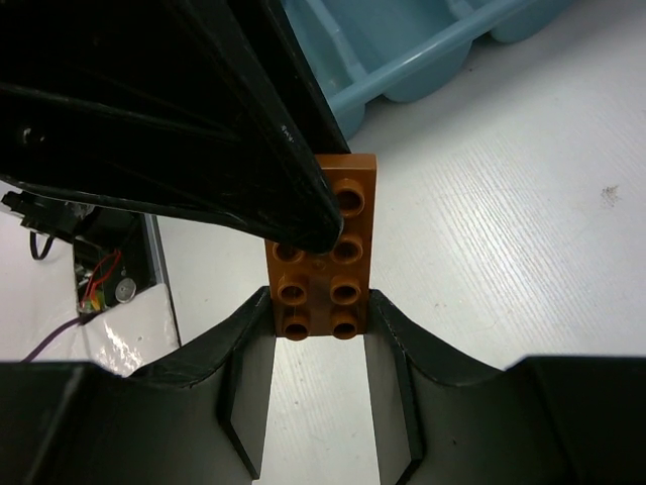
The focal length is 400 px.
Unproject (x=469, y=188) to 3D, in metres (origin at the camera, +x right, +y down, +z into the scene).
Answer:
(0.146, -0.051, 0.384)

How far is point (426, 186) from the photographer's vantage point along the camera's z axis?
0.400m

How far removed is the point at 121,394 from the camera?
42 mm

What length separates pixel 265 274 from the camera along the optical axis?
16.77 inches

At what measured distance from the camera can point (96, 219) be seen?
45.6cm

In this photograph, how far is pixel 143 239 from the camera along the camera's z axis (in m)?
0.496

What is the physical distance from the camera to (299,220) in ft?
0.332

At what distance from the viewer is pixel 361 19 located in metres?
0.499

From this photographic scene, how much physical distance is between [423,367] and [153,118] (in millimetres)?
75

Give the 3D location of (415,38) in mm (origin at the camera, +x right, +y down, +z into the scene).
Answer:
(110, -232, 455)

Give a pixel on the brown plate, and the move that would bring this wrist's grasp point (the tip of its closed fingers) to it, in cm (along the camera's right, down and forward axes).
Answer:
[348, 197], offset (0.8, -3.3, -3.9)

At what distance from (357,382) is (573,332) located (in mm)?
182

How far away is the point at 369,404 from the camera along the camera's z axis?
0.345m

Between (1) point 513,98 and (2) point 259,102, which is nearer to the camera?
(2) point 259,102

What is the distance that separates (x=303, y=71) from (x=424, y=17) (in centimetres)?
42.1

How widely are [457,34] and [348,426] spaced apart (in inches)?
13.86

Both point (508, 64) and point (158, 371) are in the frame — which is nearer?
point (158, 371)

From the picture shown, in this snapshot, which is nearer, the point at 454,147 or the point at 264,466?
the point at 264,466
